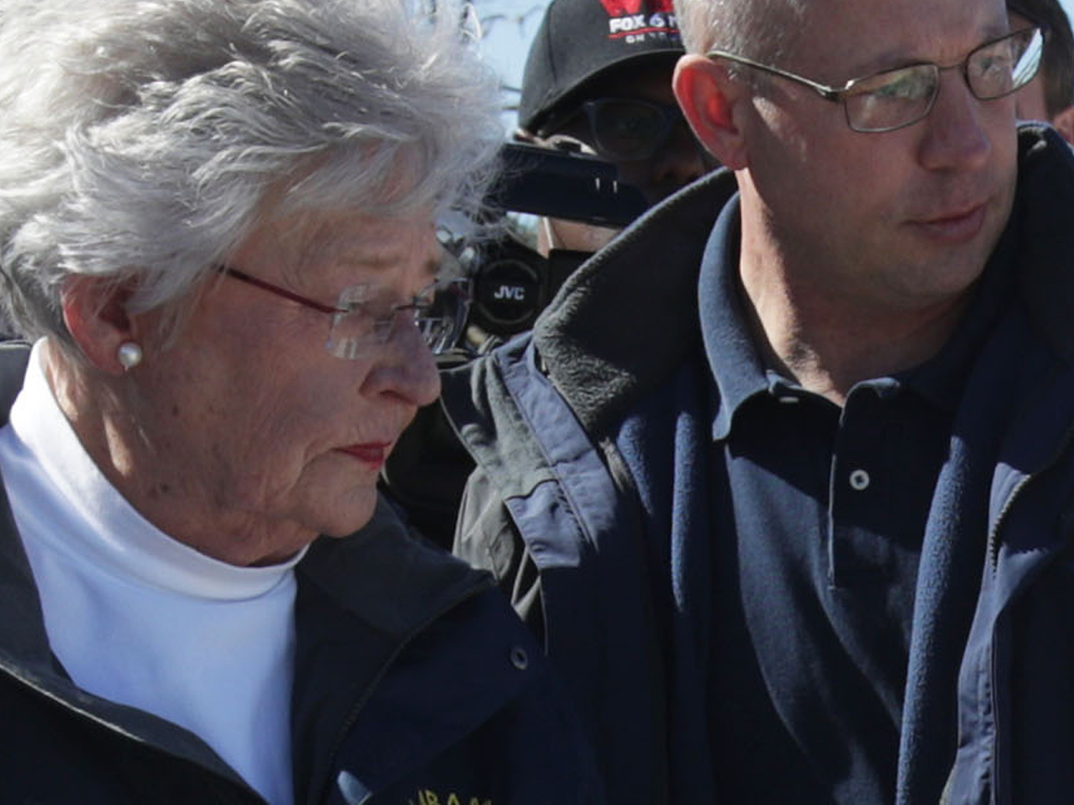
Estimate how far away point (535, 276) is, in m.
3.025
